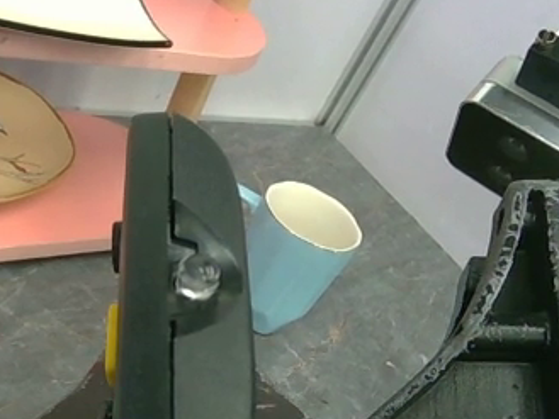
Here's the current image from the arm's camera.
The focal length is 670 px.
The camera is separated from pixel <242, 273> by 83mm.
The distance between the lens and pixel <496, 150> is 225mm.
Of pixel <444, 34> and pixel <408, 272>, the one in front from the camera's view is pixel <408, 272>.
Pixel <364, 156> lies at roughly 978mm from the camera.
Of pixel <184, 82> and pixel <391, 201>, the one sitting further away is pixel <391, 201>.
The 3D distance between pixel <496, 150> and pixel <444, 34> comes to 703mm.
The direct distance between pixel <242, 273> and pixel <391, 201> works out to 809mm.
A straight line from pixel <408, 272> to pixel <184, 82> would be 340mm long.
